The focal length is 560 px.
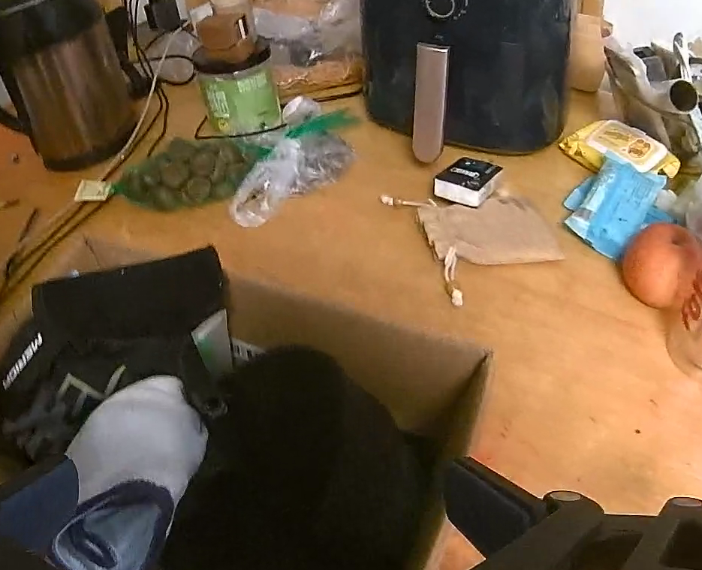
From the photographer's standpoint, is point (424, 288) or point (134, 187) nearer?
point (424, 288)

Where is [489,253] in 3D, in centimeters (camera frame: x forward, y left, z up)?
(50.3, -12.6, 2.9)

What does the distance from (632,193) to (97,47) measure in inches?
24.74

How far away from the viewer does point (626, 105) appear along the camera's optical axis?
59.4cm

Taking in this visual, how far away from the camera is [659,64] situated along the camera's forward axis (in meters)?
0.59

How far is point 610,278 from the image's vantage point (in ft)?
1.61

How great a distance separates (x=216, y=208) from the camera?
1.909 ft

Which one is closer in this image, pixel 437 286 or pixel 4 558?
pixel 4 558

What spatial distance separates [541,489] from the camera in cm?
35.9

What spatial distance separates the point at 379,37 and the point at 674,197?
36.2 centimetres

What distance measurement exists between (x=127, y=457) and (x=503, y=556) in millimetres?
151

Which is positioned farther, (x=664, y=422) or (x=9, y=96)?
(x=9, y=96)

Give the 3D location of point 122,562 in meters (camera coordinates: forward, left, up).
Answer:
(0.163, 0.076, -0.094)

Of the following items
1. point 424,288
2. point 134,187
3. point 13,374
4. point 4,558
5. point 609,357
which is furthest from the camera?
point 134,187

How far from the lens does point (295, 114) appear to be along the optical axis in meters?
0.68

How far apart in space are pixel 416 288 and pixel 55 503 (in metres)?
0.40

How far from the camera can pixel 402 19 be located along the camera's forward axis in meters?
0.54

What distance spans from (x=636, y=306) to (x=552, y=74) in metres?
0.26

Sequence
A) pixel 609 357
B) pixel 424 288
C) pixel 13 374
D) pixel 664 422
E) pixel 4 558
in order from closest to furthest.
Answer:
pixel 4 558 < pixel 13 374 < pixel 664 422 < pixel 609 357 < pixel 424 288

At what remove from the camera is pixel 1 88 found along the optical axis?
62.8 cm

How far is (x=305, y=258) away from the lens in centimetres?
52.3

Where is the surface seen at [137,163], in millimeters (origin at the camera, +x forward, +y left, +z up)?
(665, 266, 158)

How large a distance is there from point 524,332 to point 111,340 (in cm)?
32.9
